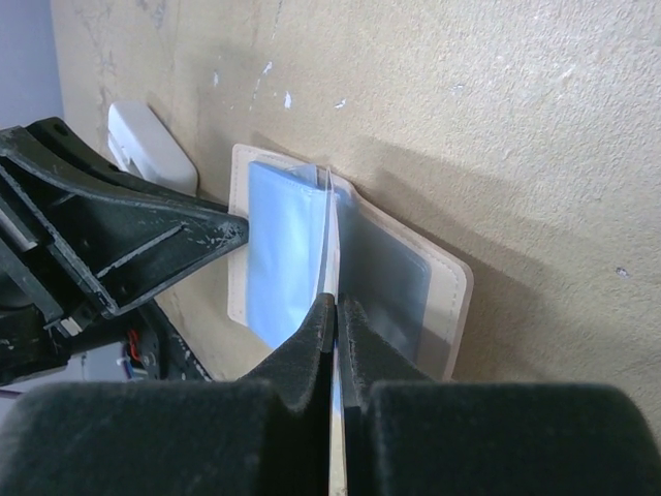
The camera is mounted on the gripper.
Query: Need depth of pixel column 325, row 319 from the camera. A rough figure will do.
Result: 115 mm
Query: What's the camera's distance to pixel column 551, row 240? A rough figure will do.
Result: 125 mm
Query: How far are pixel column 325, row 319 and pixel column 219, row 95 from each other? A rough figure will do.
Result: 184 mm
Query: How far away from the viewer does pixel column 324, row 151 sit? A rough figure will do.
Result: 194 mm
